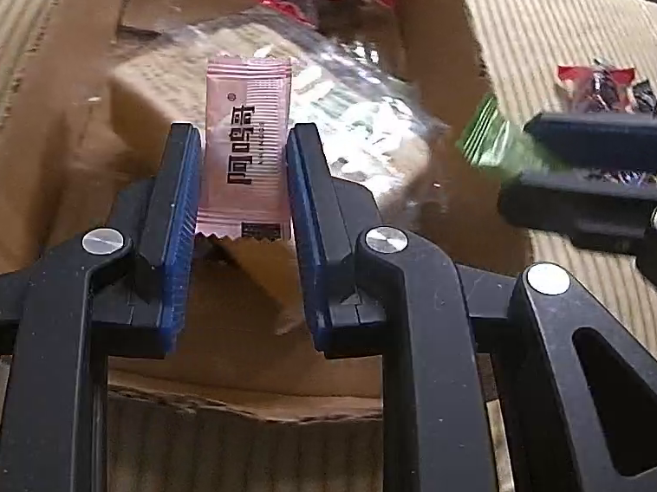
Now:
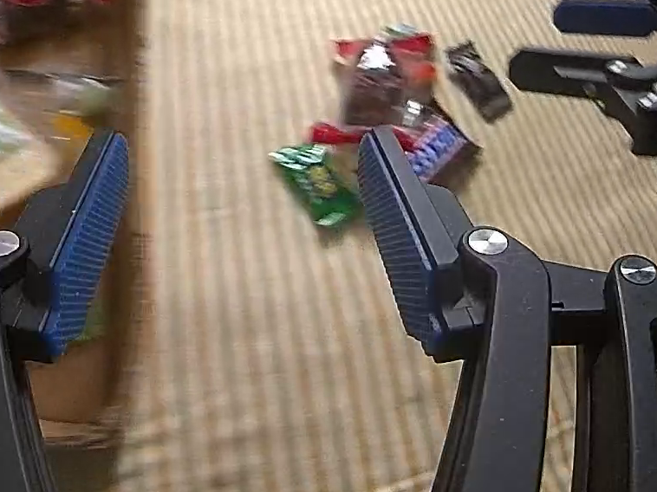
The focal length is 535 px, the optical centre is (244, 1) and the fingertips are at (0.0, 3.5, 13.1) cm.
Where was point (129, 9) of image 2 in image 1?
[432, 15]
